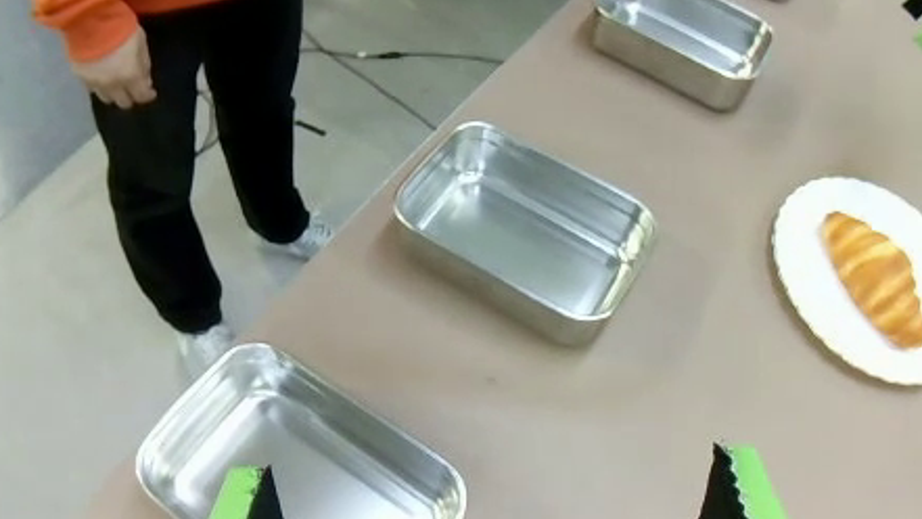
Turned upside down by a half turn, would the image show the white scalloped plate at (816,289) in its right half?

No.

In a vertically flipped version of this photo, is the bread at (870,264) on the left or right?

Right.

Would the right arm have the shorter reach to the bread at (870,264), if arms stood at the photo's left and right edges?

Yes.

